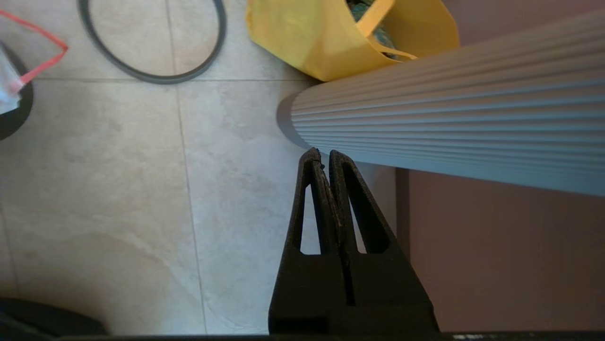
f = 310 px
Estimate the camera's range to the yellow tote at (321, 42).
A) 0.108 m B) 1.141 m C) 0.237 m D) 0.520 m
D) 0.520 m
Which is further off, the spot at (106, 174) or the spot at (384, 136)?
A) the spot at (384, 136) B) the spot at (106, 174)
B) the spot at (106, 174)
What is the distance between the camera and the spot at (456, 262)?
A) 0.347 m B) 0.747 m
B) 0.747 m
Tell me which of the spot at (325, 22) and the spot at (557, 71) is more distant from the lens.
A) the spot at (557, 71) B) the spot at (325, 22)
B) the spot at (325, 22)
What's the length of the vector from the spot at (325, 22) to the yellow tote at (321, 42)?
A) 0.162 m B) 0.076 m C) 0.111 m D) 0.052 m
D) 0.052 m
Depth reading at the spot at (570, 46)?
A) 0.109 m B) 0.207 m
B) 0.207 m
